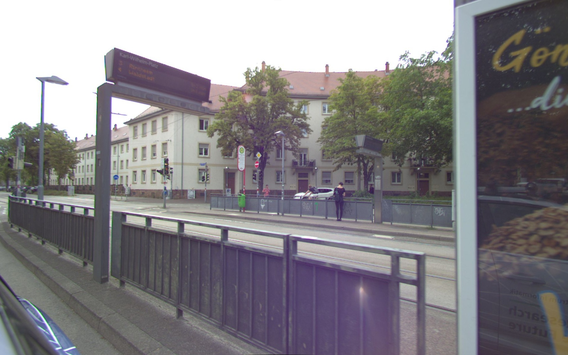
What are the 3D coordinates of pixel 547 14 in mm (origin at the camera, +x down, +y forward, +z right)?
(-608, 1143, 1037)

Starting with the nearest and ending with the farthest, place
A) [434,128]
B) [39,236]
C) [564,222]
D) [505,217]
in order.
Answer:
[39,236], [564,222], [505,217], [434,128]

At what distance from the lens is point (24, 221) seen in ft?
25.4

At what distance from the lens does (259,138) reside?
101 ft

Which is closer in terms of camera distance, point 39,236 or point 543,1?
point 543,1

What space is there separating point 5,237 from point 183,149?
89.3 feet

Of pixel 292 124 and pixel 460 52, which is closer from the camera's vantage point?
pixel 460 52

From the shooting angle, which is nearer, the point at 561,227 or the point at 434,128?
the point at 561,227

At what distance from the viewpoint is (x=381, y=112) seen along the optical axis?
2266cm

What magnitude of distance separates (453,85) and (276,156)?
37.6 metres

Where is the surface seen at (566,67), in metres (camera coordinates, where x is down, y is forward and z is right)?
(-0.41, 1.15, 1.12)

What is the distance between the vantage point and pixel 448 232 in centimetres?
841

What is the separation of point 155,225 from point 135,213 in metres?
6.69

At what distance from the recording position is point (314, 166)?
38.1 m

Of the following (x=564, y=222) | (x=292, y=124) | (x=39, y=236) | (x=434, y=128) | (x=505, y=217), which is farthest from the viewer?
(x=292, y=124)

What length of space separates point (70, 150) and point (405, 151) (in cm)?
5382

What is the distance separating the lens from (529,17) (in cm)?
121

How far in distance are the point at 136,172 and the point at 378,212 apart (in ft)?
120

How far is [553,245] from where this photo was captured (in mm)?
6721

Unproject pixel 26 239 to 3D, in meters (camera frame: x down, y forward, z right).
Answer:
(1.54, 7.40, -6.35)

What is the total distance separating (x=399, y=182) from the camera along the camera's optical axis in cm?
3812

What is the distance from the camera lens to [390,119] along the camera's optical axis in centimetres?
2650

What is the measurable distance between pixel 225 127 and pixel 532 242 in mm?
26553
